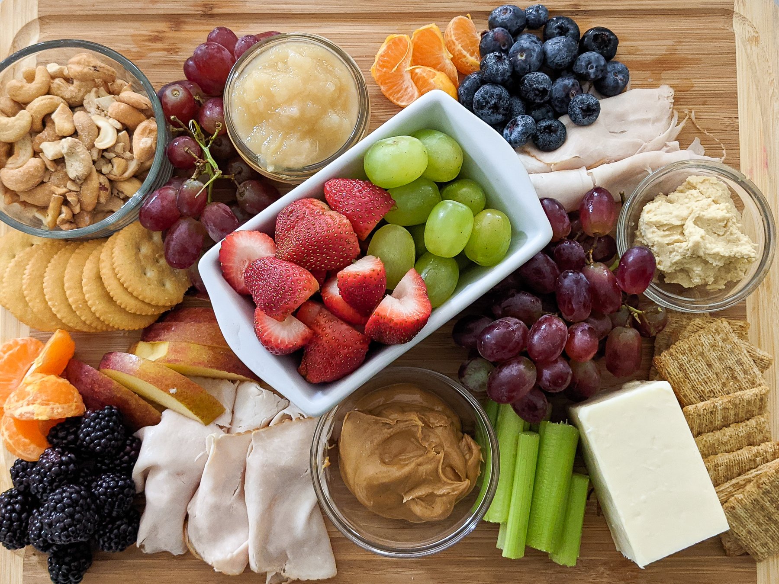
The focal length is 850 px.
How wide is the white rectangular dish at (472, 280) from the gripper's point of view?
9.8 cm
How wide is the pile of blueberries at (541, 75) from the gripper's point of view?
9.7 cm
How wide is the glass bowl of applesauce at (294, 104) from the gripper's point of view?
8.0 cm
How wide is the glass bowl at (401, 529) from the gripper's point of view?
10.5 cm
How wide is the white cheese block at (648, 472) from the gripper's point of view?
6.0 cm
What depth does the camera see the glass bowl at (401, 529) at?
The camera is 48.3 cm from the glass bowl at (401, 529).
